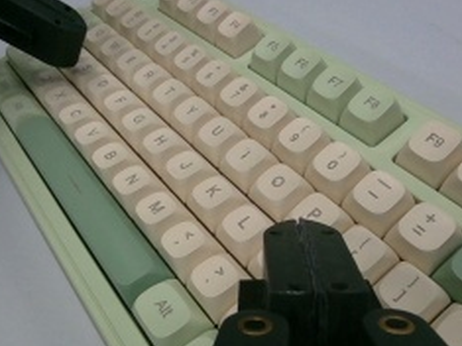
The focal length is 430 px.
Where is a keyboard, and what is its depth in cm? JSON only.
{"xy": [211, 132], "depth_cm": 17.0}
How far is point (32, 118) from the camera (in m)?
0.20
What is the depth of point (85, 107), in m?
0.20
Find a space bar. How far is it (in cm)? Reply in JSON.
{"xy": [130, 262], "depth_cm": 14.3}
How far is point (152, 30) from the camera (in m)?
0.22
